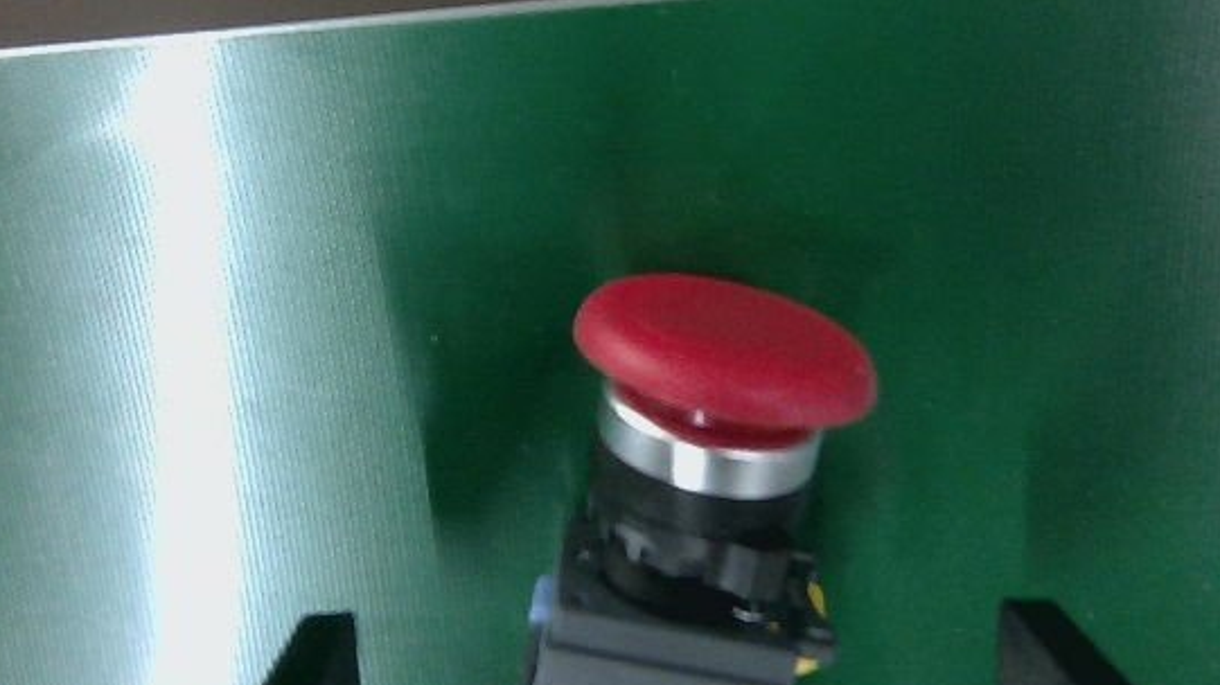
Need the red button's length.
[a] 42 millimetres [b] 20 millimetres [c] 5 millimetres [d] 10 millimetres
[a]
